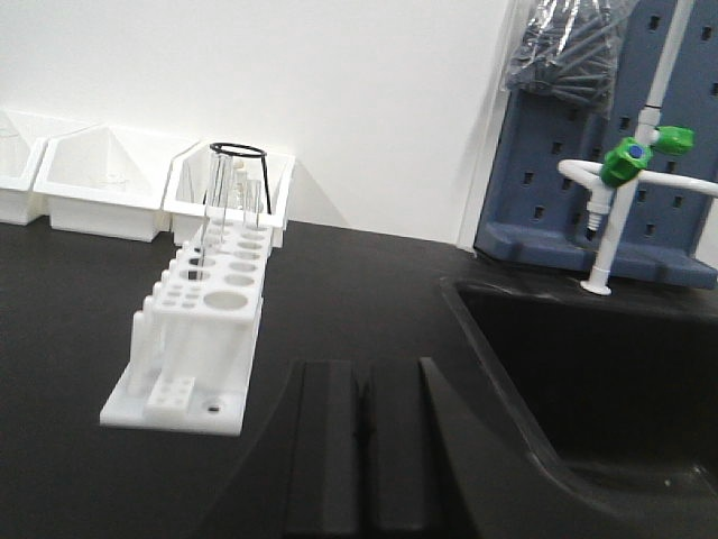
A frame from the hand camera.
<question>Depth order question: does the spot at pixel (615, 363) come after the spot at pixel (442, 211) going away from the camera? Return a boolean.</question>
<answer>False</answer>
<question>Give the 3D distance separating the spot at pixel (645, 133) and the spot at pixel (513, 180). (in centimetres) Leave out the unit.</question>
<answer>21</answer>
<question>How far is the spot at pixel (528, 58) from me, looking through this camera in centimetres? Leave out the unit.</question>
<answer>82</answer>
<question>What distance is the spot at pixel (513, 180) from the camera at in centimetres? Leave out the unit.</question>
<answer>93</answer>
